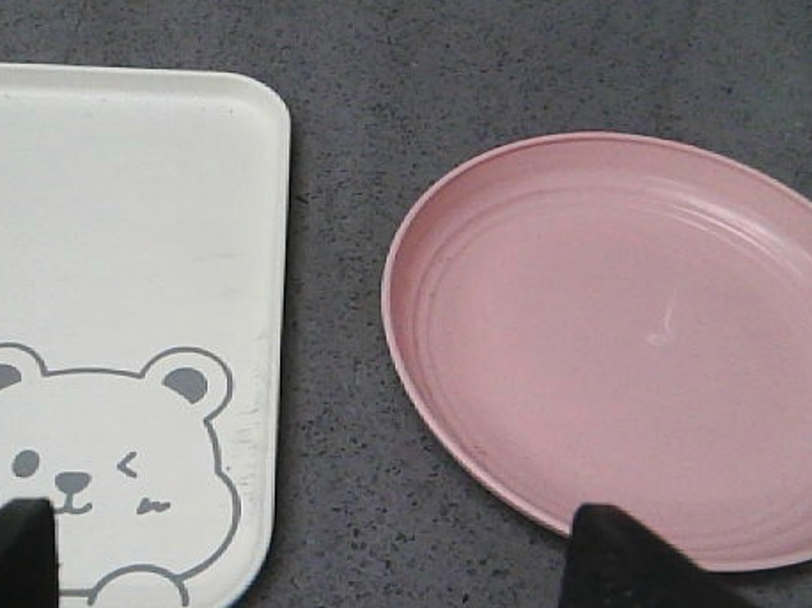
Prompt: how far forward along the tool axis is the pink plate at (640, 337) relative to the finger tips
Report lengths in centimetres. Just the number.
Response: 22.3

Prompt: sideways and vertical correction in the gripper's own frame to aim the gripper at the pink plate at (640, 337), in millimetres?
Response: right by 130 / down by 51

